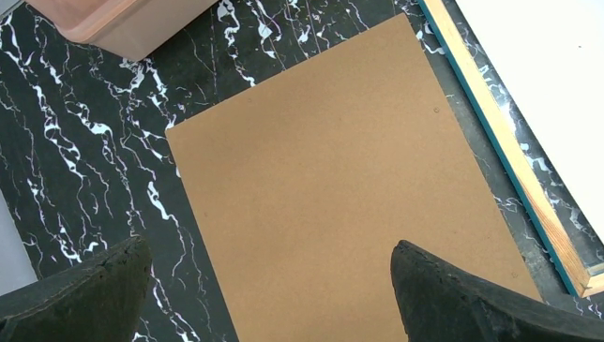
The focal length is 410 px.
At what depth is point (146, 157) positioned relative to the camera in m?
0.493

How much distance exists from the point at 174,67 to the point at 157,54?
32mm

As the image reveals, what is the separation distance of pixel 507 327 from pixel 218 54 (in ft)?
1.533

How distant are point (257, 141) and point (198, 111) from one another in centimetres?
8.6

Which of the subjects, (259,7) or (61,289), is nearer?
(61,289)

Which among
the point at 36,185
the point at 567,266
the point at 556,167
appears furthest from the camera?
the point at 36,185

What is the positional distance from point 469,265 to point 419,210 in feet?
0.235

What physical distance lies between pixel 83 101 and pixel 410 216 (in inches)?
17.09

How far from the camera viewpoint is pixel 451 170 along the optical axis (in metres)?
0.419

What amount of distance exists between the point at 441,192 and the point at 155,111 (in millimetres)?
346

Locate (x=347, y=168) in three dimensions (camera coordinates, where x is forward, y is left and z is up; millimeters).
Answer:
(442, -48, 2)

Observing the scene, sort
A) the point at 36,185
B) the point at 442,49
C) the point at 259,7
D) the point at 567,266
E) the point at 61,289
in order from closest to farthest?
the point at 61,289
the point at 567,266
the point at 442,49
the point at 259,7
the point at 36,185

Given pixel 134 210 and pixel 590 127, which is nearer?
pixel 590 127

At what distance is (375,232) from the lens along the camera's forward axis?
0.427 meters

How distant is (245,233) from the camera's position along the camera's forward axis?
0.455 m

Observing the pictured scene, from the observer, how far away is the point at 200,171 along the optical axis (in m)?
0.475

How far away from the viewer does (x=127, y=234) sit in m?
0.486

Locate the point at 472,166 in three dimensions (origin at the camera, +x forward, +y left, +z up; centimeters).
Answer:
(41.6, -16.9, 0.4)

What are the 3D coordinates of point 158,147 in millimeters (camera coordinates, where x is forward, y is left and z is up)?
(491, 178, 29)

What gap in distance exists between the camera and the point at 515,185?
404 mm

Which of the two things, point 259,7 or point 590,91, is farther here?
point 259,7

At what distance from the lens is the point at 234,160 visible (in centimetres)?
46.8

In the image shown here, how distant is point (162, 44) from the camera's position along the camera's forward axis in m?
0.506
